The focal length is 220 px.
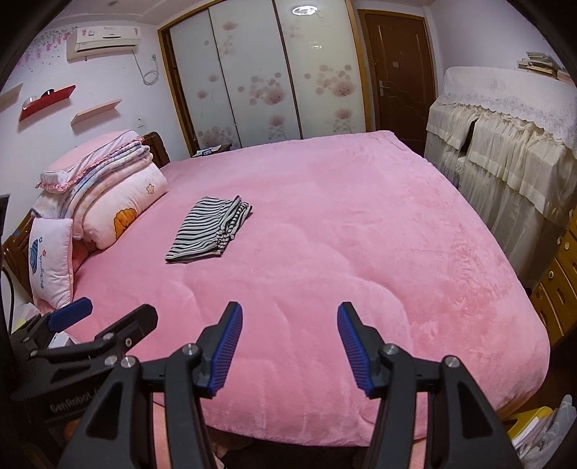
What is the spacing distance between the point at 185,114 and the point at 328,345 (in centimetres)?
277.9

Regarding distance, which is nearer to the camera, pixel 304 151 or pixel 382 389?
pixel 382 389

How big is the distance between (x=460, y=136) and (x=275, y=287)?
4.935ft

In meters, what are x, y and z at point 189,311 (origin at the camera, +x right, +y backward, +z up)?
(-0.226, -0.448, -0.139)

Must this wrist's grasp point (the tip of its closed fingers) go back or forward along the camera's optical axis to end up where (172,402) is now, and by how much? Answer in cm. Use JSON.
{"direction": "back", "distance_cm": 8.0}

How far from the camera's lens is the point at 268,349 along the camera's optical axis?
0.351 m

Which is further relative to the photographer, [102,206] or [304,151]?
[304,151]

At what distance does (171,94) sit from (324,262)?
267.4 cm

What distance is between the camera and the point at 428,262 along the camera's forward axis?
0.418 m

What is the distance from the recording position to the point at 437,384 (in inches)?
2.30

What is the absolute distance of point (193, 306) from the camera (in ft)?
1.506

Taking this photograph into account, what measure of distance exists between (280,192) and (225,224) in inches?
10.88

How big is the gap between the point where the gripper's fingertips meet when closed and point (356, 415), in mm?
259

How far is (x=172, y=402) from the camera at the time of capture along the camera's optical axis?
50 mm

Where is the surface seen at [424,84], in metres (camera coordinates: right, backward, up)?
(1.706, -1.807, 2.082)

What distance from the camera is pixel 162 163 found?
5.705 ft

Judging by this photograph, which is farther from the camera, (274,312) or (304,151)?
(304,151)

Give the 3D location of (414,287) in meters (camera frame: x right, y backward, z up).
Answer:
(0.249, -0.385, -0.076)

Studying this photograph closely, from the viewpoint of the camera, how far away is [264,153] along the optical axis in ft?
4.598

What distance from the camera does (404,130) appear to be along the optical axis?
2293mm

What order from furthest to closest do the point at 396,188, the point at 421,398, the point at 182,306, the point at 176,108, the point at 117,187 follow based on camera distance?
the point at 176,108 → the point at 117,187 → the point at 396,188 → the point at 182,306 → the point at 421,398

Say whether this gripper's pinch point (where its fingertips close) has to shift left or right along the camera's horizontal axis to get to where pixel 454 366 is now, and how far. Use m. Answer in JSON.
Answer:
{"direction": "right", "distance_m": 0.063}

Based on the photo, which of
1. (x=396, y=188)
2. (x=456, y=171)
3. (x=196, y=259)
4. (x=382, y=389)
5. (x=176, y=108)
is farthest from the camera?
(x=176, y=108)

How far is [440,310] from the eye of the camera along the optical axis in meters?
0.332

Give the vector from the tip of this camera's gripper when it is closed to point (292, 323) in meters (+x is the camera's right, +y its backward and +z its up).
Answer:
(0.003, -0.254, -0.096)

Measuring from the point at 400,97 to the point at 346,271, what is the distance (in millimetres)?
2798

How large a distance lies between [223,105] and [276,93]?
0.601 metres
